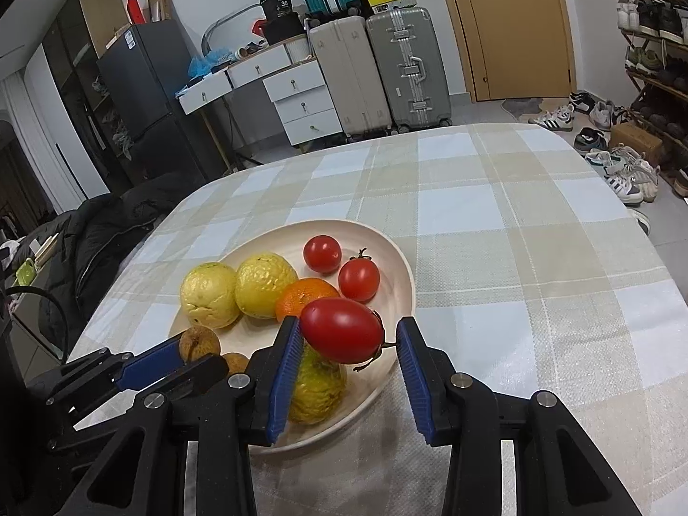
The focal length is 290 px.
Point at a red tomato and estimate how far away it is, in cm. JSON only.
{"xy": [323, 254], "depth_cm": 22.6}
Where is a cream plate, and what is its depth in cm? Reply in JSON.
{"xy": [249, 334], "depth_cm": 21.9}
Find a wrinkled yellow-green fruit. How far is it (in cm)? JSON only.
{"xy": [320, 383], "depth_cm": 12.7}
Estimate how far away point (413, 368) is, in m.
0.09
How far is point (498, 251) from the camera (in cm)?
21.2
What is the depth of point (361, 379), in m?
0.16
